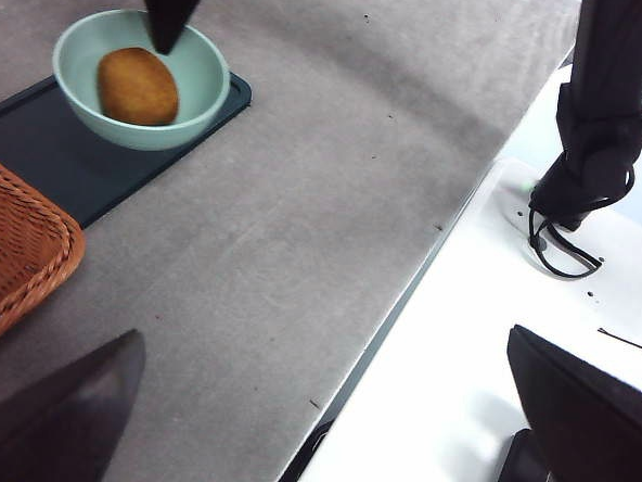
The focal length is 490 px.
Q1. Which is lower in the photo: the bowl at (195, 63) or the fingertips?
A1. The fingertips

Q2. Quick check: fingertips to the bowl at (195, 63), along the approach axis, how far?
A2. 385 millimetres

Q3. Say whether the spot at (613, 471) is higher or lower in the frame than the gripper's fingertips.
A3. Lower

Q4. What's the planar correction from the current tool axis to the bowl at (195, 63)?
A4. Left 126 millimetres, then up 48 millimetres

